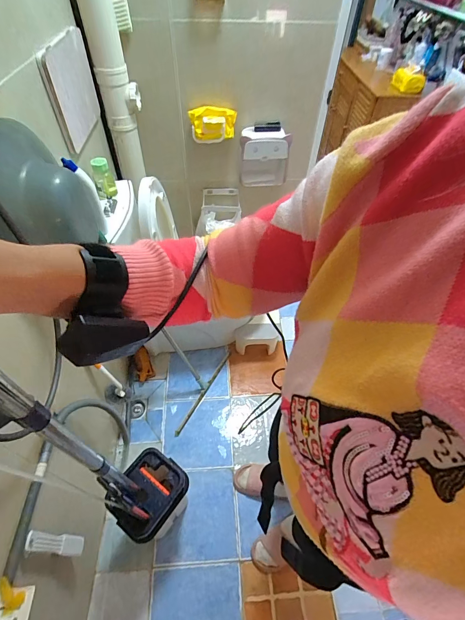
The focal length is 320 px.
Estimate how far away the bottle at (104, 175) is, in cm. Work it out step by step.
Edge pixels: (95, 157), (111, 198)
Real size ≈ 15.7 cm
Size in the image = √((111 - 95)² + (198 - 157)²) = 44 px
Depth = focal length × real size / size in the image = 320 × 15.7 / 44 = 114.2 cm
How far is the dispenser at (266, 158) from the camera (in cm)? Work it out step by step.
Edge pixels: (266, 122), (265, 186)
Real size ≈ 28.8 cm
Size in the image = √((266 - 265)² + (186 - 122)²) = 64 px
Depth = focal length × real size / size in the image = 320 × 28.8 / 64 = 144.0 cm
